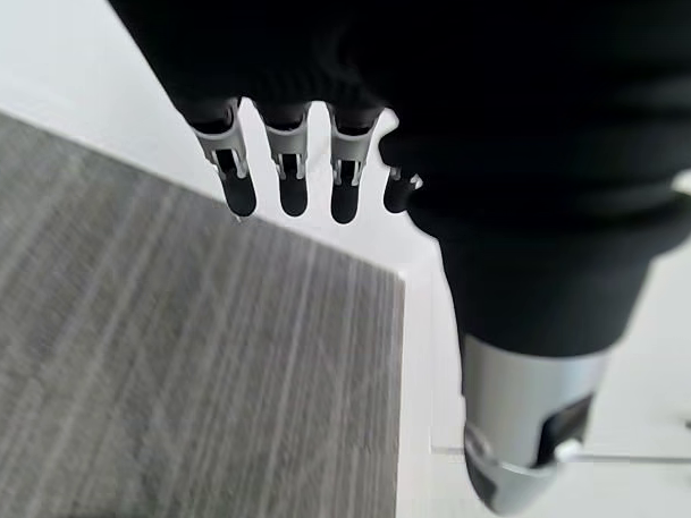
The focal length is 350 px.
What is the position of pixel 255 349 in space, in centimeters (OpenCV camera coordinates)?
(-17.3, 17.2, 64.3)

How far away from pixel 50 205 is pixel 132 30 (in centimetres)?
69.2

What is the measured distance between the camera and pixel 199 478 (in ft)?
1.687

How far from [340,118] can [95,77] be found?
0.607 metres

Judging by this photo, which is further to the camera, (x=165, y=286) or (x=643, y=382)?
(x=165, y=286)

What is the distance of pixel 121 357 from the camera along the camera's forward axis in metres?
0.539

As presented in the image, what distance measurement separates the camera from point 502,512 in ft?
0.347

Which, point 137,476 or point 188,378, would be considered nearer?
point 137,476

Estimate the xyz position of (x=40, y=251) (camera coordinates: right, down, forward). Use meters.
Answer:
(-0.489, -0.012, 0.552)

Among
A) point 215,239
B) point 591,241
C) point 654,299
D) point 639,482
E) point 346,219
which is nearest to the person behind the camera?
point 591,241

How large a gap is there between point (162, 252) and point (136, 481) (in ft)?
1.227

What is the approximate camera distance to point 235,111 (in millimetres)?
131

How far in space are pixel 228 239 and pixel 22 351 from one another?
365 mm

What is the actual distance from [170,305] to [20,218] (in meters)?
0.264

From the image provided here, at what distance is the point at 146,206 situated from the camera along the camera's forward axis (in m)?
0.667

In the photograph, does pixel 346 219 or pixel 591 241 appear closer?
pixel 591 241

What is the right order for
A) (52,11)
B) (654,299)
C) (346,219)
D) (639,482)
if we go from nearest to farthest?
(346,219)
(639,482)
(654,299)
(52,11)

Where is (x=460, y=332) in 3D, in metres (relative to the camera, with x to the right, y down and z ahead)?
(0.020, 0.013, 0.061)

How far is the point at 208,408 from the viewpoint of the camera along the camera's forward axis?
1.848 feet

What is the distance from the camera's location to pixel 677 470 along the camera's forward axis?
1.073 ft

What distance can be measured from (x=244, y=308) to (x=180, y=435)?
9.35 inches

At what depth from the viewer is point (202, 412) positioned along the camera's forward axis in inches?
21.93

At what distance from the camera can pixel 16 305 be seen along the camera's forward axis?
50.4 centimetres
